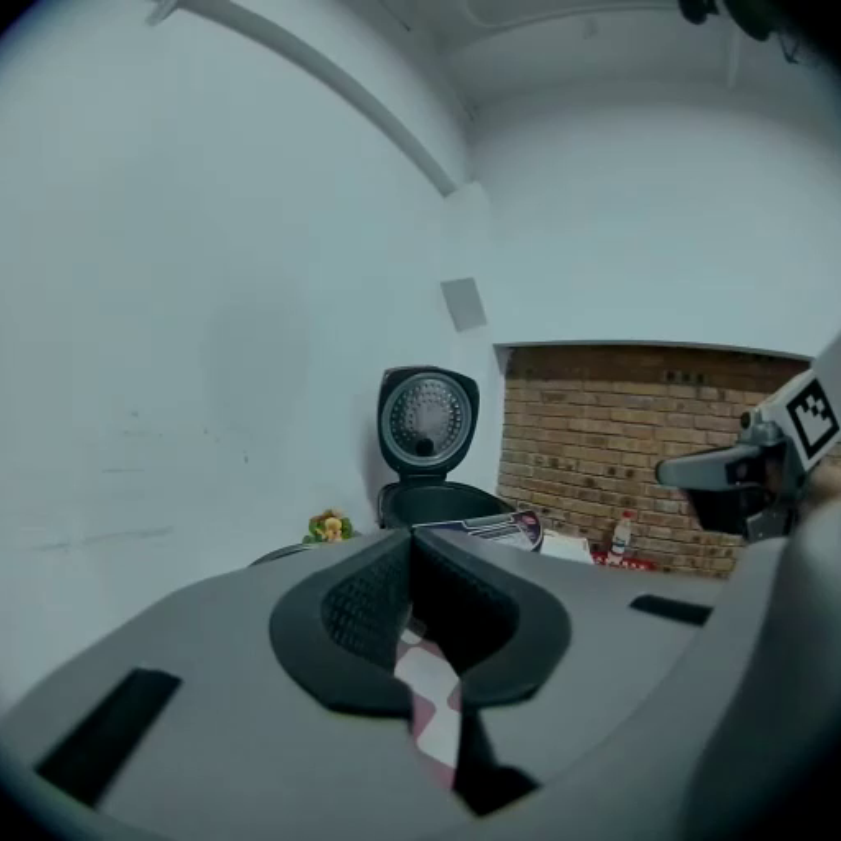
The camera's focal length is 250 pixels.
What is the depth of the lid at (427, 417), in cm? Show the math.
Actual span ≈ 26.9 cm
Edges: (427, 367), (427, 475)
Apparent span = 475 − 367 = 108 px
Distance = focal length × actual span ÷ apparent span = 250 × 26.9 ÷ 108 = 62.3 cm
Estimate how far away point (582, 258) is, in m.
0.765
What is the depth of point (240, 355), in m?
0.412
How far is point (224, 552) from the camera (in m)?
0.389
